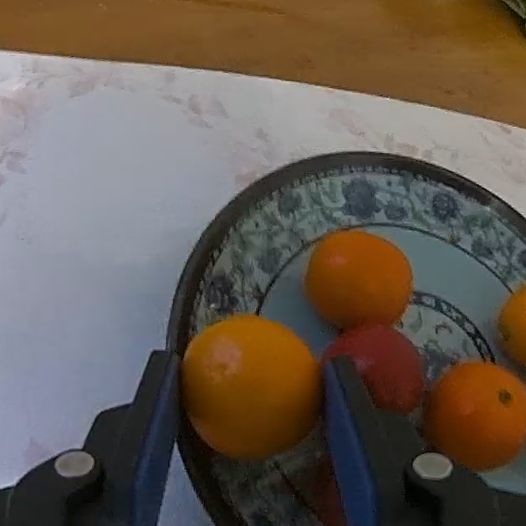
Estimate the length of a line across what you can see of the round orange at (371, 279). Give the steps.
Actual size ≈ 3.4 cm
Opposite edges: (304, 279), (411, 279)
Size in the image = 411 - 304 = 107 px
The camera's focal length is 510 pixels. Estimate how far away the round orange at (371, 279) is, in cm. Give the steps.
Depth = focal length * actual size / size in the image = 510 * 3.4 / 107 = 16.2 cm
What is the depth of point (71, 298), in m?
0.16
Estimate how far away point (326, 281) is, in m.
0.15
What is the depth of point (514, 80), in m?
0.34
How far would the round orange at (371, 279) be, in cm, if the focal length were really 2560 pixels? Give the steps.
Depth = focal length * actual size / size in the image = 2560 * 3.4 / 107 = 81.3 cm
